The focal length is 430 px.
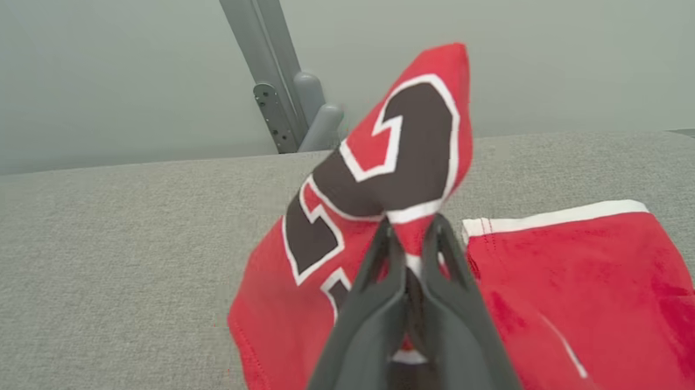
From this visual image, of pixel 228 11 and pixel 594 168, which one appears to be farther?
pixel 228 11

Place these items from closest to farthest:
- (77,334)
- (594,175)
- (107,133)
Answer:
(77,334) → (594,175) → (107,133)

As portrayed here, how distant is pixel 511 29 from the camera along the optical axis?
578mm

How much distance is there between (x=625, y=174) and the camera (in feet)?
1.099

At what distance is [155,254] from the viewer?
34.1 centimetres

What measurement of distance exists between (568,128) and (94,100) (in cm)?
77.4

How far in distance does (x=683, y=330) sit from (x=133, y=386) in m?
0.327

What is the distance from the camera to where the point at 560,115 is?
2.249ft

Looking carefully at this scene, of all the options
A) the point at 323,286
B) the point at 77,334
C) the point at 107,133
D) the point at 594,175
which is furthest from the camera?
the point at 107,133

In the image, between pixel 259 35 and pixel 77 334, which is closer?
pixel 77 334

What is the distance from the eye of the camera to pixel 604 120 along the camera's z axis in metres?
0.680

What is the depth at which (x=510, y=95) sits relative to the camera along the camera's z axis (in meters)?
0.663

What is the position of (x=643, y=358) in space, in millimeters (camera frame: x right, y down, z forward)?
(160, 89, 215)

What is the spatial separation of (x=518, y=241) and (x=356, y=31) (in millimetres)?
439

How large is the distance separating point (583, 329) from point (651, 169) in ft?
0.643

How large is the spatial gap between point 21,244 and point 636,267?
45.7cm

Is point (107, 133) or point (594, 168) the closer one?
point (594, 168)

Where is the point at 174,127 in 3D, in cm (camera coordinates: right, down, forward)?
(-28.4, -11.3, 74.9)

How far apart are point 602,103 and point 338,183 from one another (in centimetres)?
69.8

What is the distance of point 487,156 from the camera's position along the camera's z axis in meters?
0.366

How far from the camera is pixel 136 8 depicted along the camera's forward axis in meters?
0.588

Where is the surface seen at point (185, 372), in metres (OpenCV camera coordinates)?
(-0.099, 0.109, 0.276)

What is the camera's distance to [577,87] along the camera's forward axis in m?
0.642
